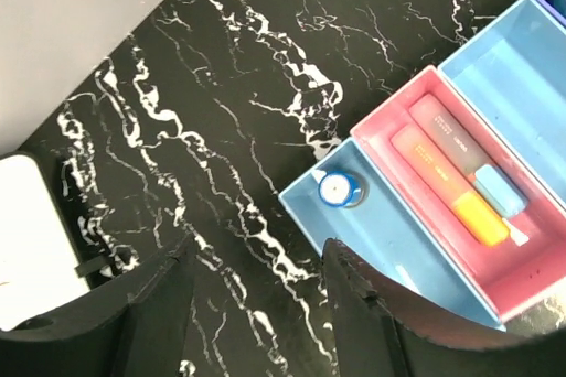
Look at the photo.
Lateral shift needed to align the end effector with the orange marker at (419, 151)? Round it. 13 centimeters right
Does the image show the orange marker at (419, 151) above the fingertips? yes
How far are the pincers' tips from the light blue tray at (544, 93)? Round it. 31 centimeters
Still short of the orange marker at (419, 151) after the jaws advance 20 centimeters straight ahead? no
